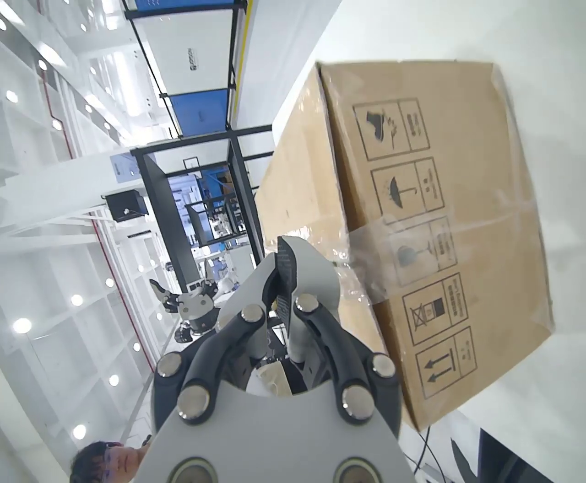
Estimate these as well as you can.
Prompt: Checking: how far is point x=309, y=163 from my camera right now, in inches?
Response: 6.6 inches.

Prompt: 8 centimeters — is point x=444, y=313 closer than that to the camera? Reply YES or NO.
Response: NO.

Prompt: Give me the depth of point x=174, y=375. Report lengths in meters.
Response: 0.063 meters.

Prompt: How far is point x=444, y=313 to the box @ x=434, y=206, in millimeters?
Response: 75 millimeters.

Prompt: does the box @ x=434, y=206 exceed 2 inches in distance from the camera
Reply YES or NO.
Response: YES.

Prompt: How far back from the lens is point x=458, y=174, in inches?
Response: 6.0 inches.

